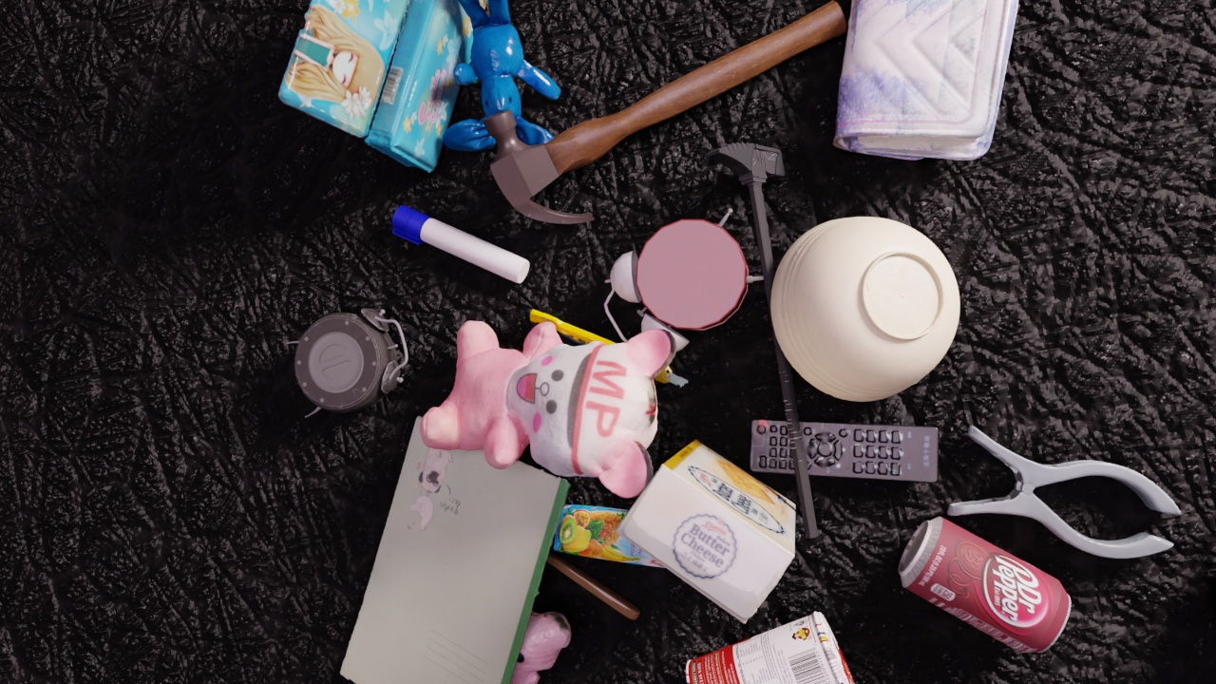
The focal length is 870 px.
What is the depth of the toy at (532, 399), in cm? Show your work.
Opposite edges: (421, 418), (650, 465)
Actual span ≈ 19.3 cm
Span in pixels = √((650 − 421)² + (465 − 418)²) = 234 px
Depth = focal length × actual span / span in pixels = 870 × 19.3 / 234 = 71.8 cm
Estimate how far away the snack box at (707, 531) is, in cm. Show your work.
Opposite edges: (651, 480), (783, 574)
Actual span ≈ 12.1 cm
Span in pixels = √((783 − 651)² + (574 − 480)²) = 162 px
Depth = focal length × actual span / span in pixels = 870 × 12.1 / 162 = 65.0 cm
